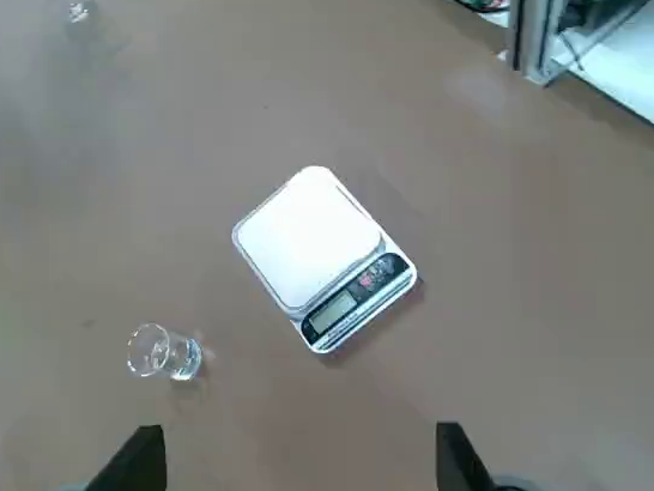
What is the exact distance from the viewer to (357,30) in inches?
27.41

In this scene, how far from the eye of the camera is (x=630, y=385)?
0.423 metres

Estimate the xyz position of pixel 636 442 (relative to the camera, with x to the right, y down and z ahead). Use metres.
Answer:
(0.278, 0.177, 0.405)

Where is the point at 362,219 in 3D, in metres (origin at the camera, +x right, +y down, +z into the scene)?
(0.041, -0.029, 0.535)

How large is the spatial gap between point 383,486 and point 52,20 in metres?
1.066

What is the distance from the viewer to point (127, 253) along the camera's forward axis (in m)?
0.668

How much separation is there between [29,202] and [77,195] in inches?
3.97

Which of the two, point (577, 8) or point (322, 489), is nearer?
point (322, 489)

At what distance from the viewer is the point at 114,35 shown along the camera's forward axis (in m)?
0.878

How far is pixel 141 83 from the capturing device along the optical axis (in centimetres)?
80.2

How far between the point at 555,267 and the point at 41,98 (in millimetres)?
917

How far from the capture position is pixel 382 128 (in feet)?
2.023

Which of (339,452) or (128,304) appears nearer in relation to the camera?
(339,452)

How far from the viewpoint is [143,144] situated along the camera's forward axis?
745 millimetres

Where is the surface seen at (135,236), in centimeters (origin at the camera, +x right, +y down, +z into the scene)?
(-27.8, -1.3, 67.6)

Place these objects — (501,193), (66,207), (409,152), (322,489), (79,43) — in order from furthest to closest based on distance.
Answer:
(79,43), (66,207), (409,152), (501,193), (322,489)

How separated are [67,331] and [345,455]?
43.4cm

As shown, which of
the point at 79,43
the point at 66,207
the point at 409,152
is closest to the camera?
the point at 409,152

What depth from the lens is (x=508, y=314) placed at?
1.576ft

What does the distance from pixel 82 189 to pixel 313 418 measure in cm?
53.3

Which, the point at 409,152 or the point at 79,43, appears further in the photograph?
the point at 79,43

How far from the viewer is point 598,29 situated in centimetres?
58.0

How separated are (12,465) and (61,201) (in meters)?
0.392
